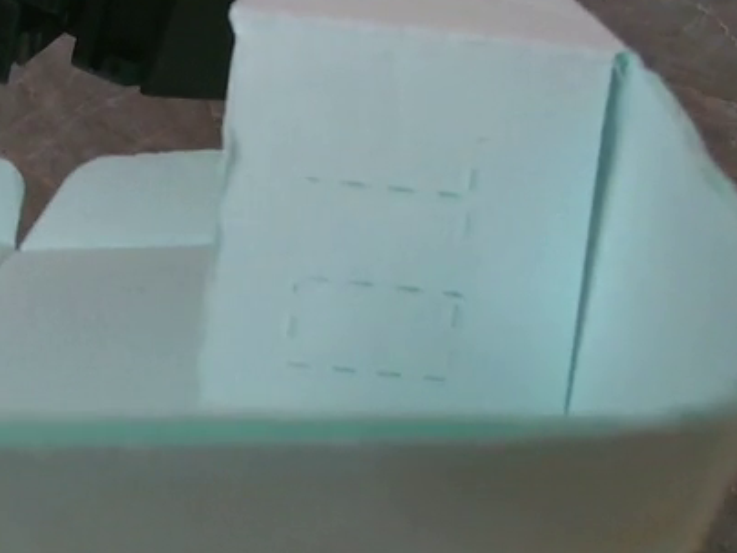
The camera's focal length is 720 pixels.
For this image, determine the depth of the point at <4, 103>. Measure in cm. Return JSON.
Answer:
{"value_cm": 34.2}
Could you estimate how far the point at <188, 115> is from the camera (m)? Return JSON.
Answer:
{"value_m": 0.322}
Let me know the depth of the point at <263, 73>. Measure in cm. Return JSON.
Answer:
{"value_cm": 7.0}
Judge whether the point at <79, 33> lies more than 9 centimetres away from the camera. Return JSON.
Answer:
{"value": true}
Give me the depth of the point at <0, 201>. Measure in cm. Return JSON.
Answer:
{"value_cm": 29.2}
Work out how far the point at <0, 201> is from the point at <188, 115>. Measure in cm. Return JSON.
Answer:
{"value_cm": 9.0}
